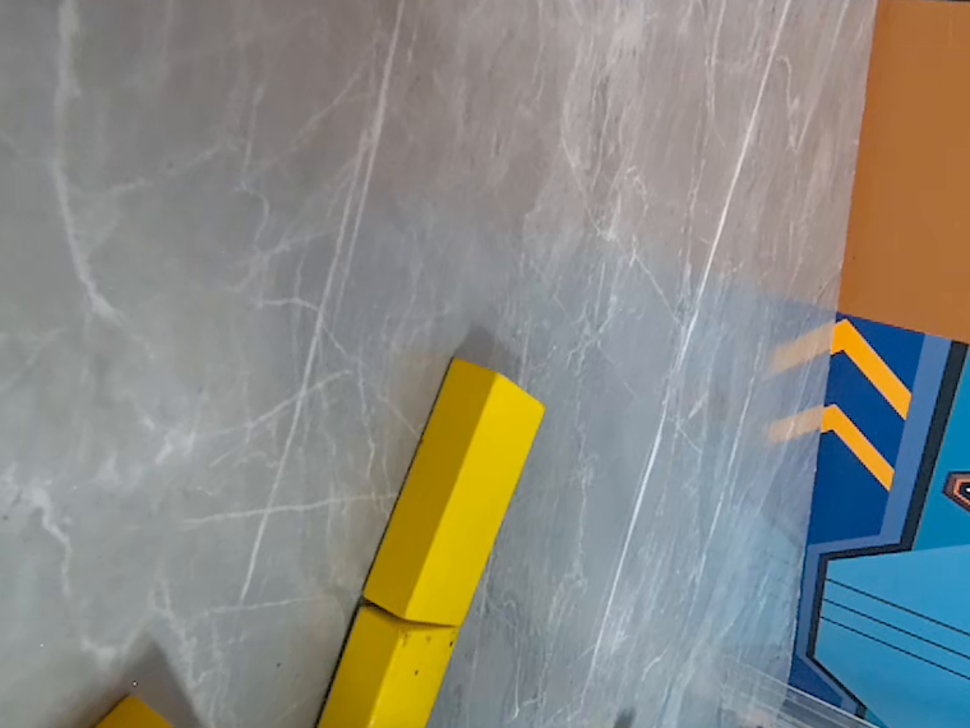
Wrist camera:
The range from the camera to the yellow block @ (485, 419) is twenty-one centimetres.
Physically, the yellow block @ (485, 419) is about six centimetres in length.
